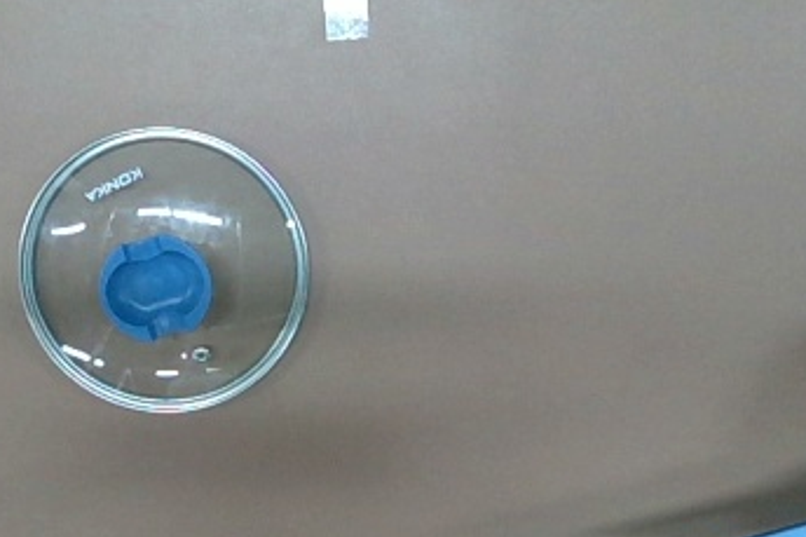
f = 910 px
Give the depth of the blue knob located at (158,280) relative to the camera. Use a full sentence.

Along the camera's viewing axis, the blue knob located at (158,280) is 493 mm out.

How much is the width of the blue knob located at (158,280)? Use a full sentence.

The blue knob located at (158,280) is approximately 61 mm in width.

